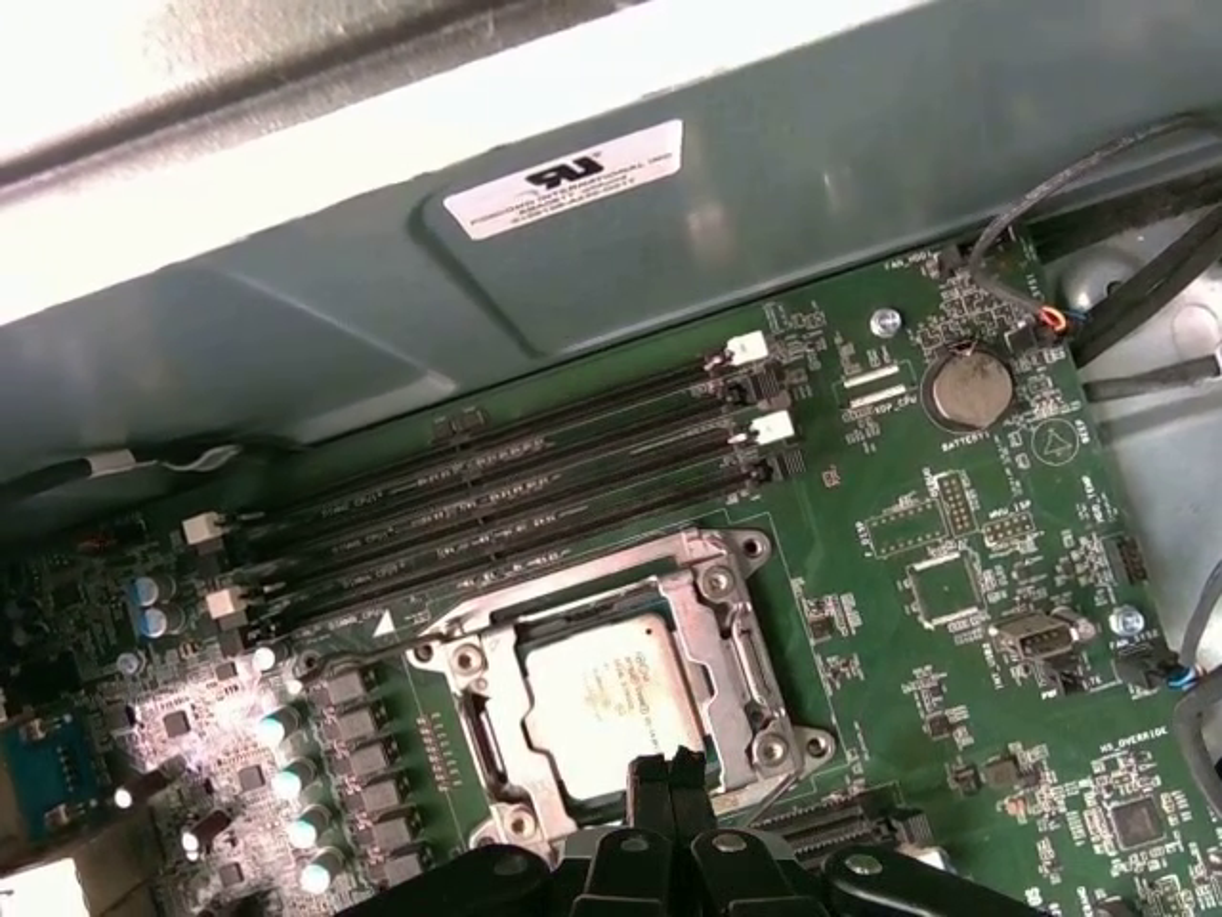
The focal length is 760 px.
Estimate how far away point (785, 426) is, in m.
0.185
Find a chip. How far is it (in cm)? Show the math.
Location: (1135, 820)
Edges: (1114, 829), (1160, 816)
Size in the image = sqrt((1160 - 1114)^2 + (829 - 816)^2) = 48 px
Real size ≈ 1.2 cm
Distance = focal length * real size / size in the image = 760 * 1.2 / 48 = 19.0 cm
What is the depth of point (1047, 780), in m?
0.199
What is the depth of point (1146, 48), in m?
0.115
